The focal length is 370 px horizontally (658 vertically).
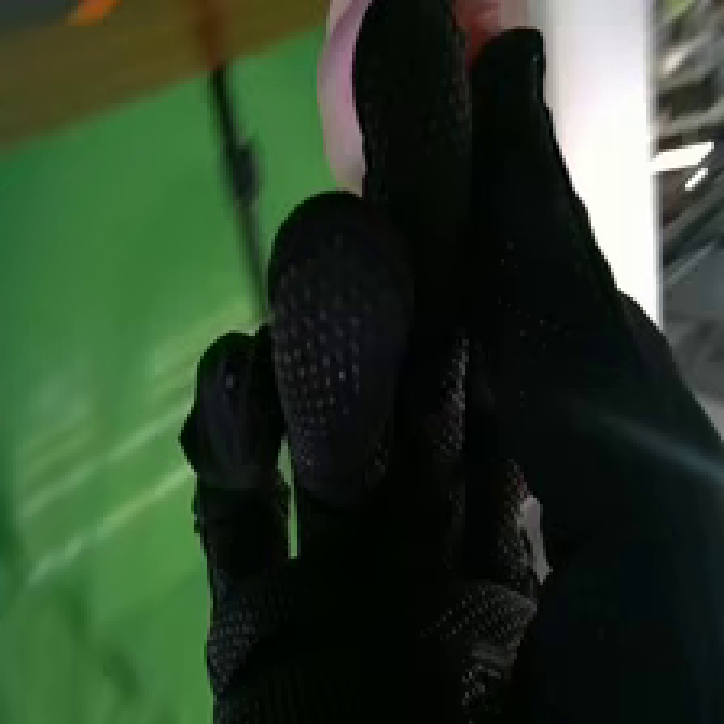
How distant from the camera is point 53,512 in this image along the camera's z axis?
1.04m

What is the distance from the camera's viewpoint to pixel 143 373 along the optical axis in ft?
3.63

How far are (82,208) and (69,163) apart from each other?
0.07 m

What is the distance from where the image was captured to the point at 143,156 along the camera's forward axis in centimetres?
105.1

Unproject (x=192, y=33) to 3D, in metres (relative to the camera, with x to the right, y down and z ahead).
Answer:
(-0.130, -0.137, 0.271)

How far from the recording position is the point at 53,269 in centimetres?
99.1

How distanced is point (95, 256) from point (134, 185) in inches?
6.12

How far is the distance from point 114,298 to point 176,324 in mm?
165

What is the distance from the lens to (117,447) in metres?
1.10

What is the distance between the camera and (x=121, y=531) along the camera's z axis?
3.677 ft

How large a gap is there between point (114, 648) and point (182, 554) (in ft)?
0.80

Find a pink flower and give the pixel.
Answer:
[337,101]

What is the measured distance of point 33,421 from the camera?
100.4cm

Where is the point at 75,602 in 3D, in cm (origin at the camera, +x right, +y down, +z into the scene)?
(-86.4, 40.9, 108.0)

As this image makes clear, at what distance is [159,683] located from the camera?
1.20m
